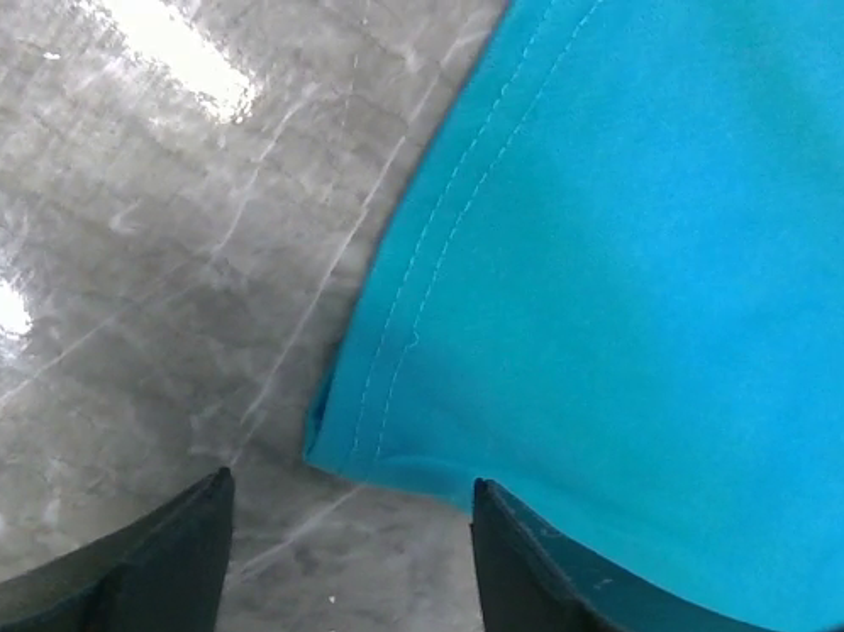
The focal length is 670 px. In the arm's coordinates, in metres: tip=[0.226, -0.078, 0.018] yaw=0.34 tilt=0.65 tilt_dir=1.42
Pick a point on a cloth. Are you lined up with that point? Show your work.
Cloth: at (638, 314)
Going straight down, the gripper lands at: (338, 472)
Gap right in the image ≈ 0.079 m
Gap up in the image ≈ 0.035 m
Image right, in the arm's axes = (cos(yaw), sin(yaw)) = (cos(0.34), sin(0.34)) = (0.943, 0.333)
Image up, in the arm's axes = (-sin(yaw), cos(yaw)) = (-0.333, 0.943)
Move = gap right * image right + gap up * image up = 0.079 * (0.943, 0.333) + 0.035 * (-0.333, 0.943) = (0.063, 0.059) m
Target = tip + move = (0.226, -0.078) + (0.063, 0.059) = (0.289, -0.019) m
Length of the move = sqrt(0.063^2 + 0.059^2) = 0.086 m
Lined up (within 0.02 m)? 0.086 >= 0.02, so no
